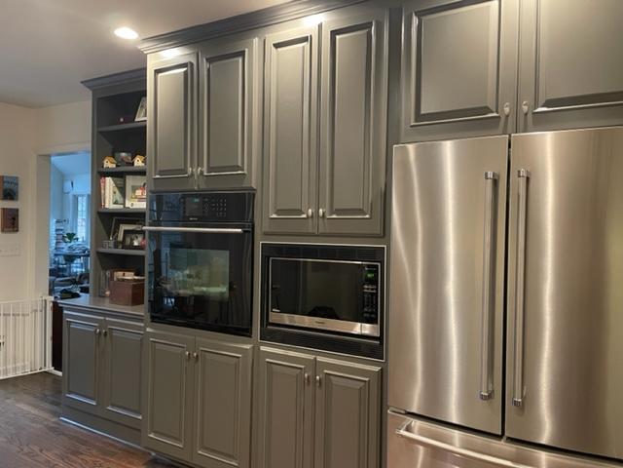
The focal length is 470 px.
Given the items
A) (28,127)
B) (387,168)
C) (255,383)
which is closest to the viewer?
(387,168)

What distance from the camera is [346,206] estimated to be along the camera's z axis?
85.1 inches

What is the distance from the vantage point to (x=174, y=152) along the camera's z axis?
275 centimetres

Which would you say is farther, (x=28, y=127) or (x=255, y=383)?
(x=28, y=127)

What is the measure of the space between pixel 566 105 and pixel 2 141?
4852mm

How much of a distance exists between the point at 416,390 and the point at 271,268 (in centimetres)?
94

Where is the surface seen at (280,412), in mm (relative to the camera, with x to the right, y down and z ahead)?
(-152, 887, 2338)

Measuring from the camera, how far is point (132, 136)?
4.08m

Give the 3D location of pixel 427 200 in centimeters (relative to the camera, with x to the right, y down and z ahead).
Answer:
(45, -13, 184)

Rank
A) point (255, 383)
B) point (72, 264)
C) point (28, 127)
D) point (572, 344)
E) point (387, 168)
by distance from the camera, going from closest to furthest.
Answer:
1. point (572, 344)
2. point (387, 168)
3. point (255, 383)
4. point (28, 127)
5. point (72, 264)

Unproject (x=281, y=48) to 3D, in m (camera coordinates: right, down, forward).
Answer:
(-0.15, -0.93, 2.36)

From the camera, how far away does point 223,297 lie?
257 cm

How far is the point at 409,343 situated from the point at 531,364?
0.45m

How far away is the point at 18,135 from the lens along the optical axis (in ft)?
15.3

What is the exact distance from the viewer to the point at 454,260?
1.78 m

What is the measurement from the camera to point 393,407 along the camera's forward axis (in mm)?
1955

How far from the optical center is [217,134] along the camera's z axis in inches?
101

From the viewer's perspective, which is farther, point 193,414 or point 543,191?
point 193,414

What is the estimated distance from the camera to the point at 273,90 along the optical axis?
2.38 meters

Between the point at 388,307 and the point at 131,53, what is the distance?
2.41 m

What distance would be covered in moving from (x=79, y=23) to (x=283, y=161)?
1458 mm

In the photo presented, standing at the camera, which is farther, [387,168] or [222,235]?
[222,235]

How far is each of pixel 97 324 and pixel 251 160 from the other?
5.87 feet
